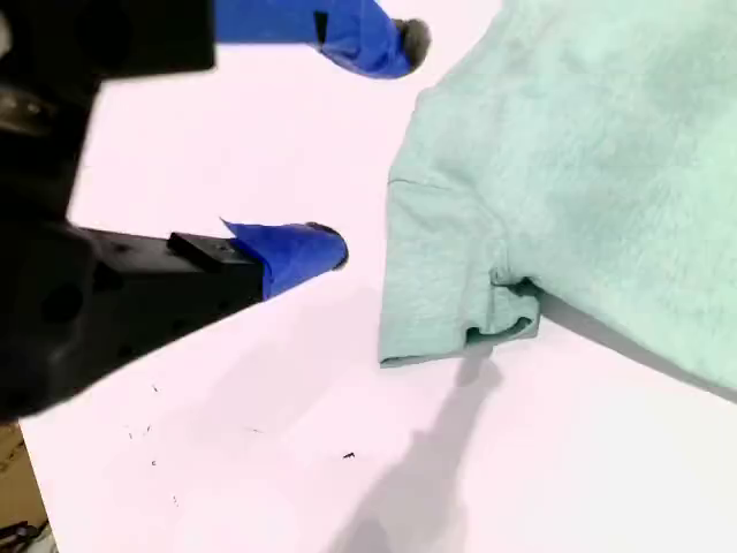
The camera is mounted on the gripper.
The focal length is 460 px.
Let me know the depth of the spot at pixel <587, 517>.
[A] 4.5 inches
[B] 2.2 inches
A

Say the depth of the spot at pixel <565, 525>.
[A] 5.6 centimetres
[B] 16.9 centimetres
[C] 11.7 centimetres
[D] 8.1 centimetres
C

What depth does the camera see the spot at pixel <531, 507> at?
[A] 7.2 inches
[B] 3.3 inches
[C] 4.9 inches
C

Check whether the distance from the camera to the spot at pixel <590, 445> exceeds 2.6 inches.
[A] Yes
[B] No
A

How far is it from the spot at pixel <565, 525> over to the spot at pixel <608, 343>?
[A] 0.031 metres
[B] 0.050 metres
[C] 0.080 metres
B

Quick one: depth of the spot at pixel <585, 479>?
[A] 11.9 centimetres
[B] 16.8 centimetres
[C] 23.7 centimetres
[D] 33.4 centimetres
A

